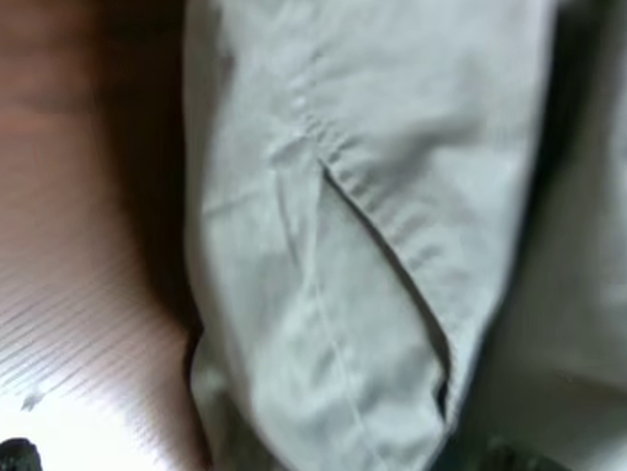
### Need depth of point (142,308) from the camera. In cm, please.
The camera is 22.5cm from point (142,308).

### How far does point (487,370) lie from the point of view of this shot? In cm, please.
Roughly 27.8cm from the viewpoint.

### Give the 3D distance separating point (466,132) and point (304,162). In cm, please.
About 7.7cm.

### What distance is point (391,208) from the camera at? In cm, please.
Point (391,208) sits about 22.2cm away.

